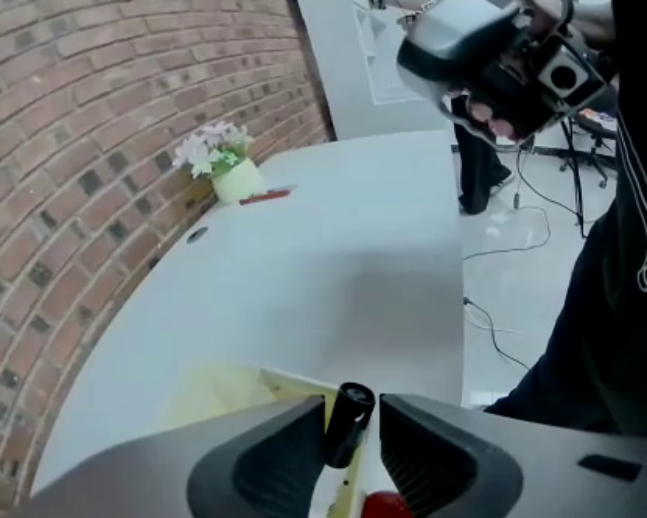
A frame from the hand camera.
Quick one: how much further out is point (x=448, y=257) than point (x=297, y=364)? Answer in cm. 3.7
Can you tell how far point (x=170, y=394) is from the camera? Answer in cm. 22.6
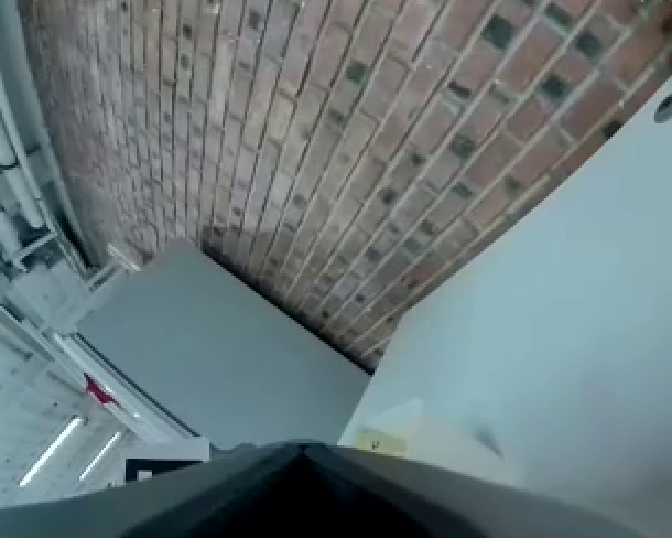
Quick one: how much further out is point (x=58, y=179) than point (x=217, y=437)? Answer in cm. 72.6
Can you tell how far point (x=391, y=395) is from the camera? Answer in cm. 60.0
